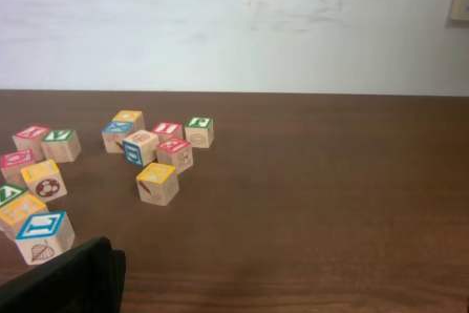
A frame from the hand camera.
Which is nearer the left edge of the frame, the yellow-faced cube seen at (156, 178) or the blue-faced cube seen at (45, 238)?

the blue-faced cube

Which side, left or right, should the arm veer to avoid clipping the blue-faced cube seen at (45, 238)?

right

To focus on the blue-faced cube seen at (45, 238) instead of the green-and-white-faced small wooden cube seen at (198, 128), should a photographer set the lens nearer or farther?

nearer

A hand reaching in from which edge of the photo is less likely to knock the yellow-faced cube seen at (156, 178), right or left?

right

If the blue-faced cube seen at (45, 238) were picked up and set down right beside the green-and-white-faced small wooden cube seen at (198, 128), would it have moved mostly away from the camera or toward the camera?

away from the camera

